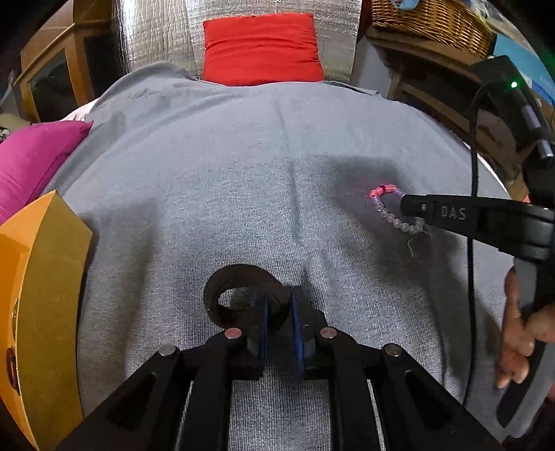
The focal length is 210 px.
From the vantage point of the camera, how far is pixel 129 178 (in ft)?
0.646

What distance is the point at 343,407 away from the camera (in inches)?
1.63

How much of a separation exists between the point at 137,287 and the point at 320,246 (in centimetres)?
13.4

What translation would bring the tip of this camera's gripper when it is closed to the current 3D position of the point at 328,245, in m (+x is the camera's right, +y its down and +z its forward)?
(0.036, -0.030, 0.013)

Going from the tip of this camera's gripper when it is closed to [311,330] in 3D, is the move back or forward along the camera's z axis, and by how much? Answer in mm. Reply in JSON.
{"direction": "back", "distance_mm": 53}

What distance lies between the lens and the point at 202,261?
0.453ft

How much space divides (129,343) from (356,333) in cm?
14.1

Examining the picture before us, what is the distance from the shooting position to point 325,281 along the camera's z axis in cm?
12.8

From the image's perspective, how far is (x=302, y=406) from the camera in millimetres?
84

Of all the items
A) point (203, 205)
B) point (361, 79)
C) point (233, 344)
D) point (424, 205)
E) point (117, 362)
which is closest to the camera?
point (233, 344)

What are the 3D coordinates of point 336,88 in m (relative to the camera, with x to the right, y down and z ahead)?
(0.156, -0.391, 0.439)

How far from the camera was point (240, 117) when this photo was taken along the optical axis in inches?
10.77

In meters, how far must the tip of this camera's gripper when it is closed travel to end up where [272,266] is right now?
0.018

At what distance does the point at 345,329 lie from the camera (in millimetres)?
109

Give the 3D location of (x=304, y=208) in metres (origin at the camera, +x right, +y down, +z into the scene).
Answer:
(0.021, -0.023, 0.161)

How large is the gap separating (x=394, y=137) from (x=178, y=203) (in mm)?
302

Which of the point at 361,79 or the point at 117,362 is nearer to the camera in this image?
the point at 117,362

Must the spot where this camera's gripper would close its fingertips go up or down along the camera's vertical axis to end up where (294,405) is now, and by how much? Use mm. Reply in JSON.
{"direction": "down", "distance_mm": 51}

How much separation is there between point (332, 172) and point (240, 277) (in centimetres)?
13.5

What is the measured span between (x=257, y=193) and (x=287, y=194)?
25 mm

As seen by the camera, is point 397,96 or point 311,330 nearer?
point 311,330

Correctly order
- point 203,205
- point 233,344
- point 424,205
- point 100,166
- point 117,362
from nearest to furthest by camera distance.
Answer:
1. point 233,344
2. point 117,362
3. point 424,205
4. point 203,205
5. point 100,166

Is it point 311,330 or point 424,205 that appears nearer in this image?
point 311,330

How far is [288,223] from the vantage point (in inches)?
6.05

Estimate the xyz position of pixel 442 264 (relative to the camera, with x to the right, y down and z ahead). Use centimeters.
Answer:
(13.4, 2.1, 13.3)

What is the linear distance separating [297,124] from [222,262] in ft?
0.703

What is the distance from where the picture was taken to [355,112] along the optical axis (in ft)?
1.013
